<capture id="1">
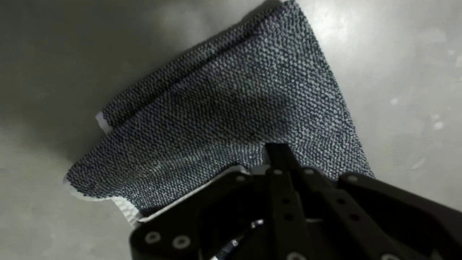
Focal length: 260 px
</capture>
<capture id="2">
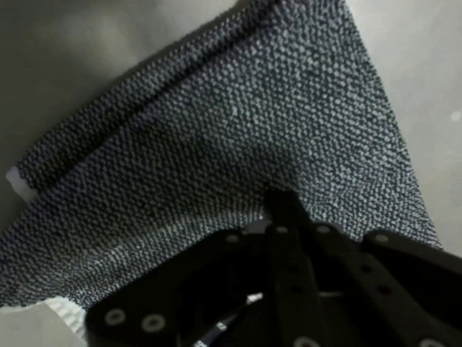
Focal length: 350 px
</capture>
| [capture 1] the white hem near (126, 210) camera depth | 26.8 cm. |
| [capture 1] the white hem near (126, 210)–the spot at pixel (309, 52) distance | 22.6 cm. |
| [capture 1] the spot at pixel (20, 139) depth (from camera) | 24.9 cm. |
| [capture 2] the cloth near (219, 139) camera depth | 17.7 cm. |
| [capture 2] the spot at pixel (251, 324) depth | 8.6 cm. |
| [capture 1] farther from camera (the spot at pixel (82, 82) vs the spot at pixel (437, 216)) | The spot at pixel (82, 82). |
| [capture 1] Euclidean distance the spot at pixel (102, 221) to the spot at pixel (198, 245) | 25.3 cm. |
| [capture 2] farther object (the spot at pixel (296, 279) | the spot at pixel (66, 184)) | The spot at pixel (66, 184). |
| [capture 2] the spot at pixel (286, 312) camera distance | 7.9 cm. |
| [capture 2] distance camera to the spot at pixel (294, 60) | 16.3 cm. |
